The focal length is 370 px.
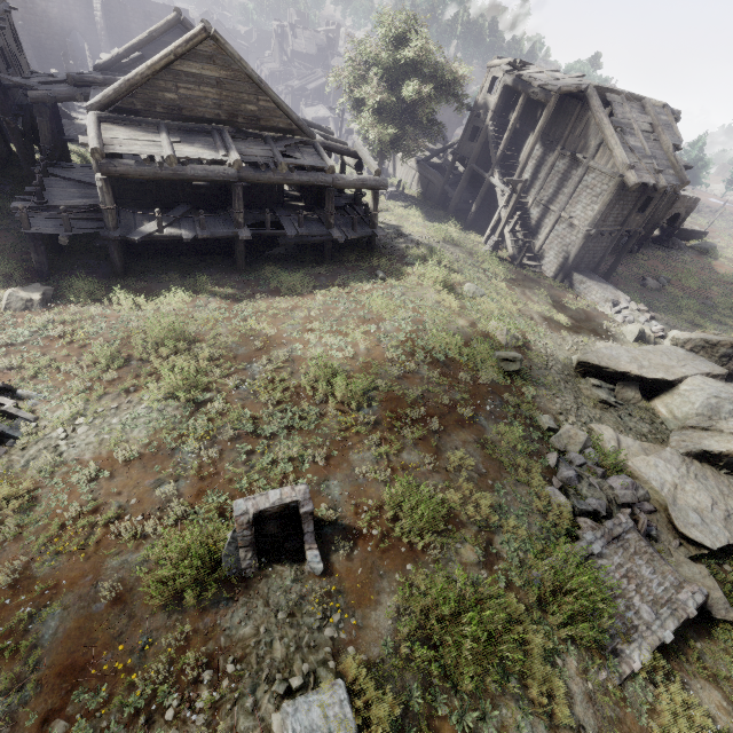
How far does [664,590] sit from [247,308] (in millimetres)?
14192

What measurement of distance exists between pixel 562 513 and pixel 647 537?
2.37m

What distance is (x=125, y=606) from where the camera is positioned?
583 cm

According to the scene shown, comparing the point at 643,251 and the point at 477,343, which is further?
the point at 643,251

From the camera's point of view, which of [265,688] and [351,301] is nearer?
[265,688]

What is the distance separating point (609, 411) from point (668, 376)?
268 centimetres

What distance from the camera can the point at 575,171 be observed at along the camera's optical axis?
21953 millimetres

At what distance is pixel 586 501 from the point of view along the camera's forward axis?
9.17 meters

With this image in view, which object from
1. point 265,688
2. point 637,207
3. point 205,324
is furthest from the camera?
point 637,207

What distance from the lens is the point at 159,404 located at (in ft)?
31.4

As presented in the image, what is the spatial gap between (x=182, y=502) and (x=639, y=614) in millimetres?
9346

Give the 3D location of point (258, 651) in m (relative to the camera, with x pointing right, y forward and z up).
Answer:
(-1.63, 5.50, -4.27)

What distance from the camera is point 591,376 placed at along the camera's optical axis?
14.8 m

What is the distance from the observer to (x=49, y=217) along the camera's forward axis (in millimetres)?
13680

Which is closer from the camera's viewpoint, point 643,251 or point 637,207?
point 637,207

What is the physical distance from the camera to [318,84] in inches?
1953

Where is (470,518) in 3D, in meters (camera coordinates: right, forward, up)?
(2.23, 7.89, -3.27)

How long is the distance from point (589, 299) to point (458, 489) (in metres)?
19.2

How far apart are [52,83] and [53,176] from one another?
4520mm

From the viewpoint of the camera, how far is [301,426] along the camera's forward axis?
9.41 metres

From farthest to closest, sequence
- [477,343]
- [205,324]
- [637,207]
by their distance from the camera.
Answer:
[637,207]
[477,343]
[205,324]

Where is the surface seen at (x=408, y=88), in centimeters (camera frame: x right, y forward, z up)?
(268, 2347, 1778)

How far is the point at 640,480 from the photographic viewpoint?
10.2 metres
